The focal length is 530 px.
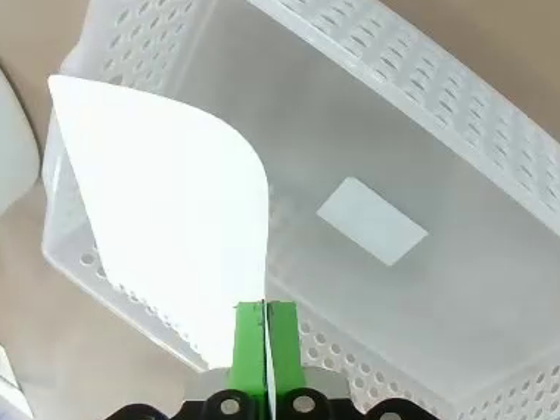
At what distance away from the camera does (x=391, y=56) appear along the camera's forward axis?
0.17 m

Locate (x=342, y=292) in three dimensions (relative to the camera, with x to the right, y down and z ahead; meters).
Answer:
(0.037, 0.049, 0.315)

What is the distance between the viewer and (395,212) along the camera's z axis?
0.865 ft

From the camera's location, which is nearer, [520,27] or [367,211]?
[520,27]

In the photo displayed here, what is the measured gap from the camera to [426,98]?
0.522 ft

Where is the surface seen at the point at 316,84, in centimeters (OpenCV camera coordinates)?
(1.6, -5.7, 23.9)

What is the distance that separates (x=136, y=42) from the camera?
209 mm

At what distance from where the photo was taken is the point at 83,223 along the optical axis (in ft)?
0.97

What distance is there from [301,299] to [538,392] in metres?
0.15

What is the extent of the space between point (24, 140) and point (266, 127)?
187 millimetres

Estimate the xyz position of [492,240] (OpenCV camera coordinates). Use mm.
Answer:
(104, 15, 248)

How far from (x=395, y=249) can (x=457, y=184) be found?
55 mm

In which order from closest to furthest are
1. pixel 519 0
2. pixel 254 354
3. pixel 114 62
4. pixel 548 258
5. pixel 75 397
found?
pixel 254 354
pixel 519 0
pixel 114 62
pixel 548 258
pixel 75 397

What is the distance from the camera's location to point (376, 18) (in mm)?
186

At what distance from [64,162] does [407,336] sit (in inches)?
8.64

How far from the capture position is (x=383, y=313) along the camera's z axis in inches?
12.30

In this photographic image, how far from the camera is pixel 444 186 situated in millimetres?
242

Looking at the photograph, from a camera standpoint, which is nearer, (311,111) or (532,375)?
(311,111)

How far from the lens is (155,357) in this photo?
480mm

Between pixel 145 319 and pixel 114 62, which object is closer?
pixel 114 62

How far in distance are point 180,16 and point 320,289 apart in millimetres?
179

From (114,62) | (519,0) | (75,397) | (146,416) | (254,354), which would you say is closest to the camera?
(146,416)

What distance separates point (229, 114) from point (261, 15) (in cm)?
5.9
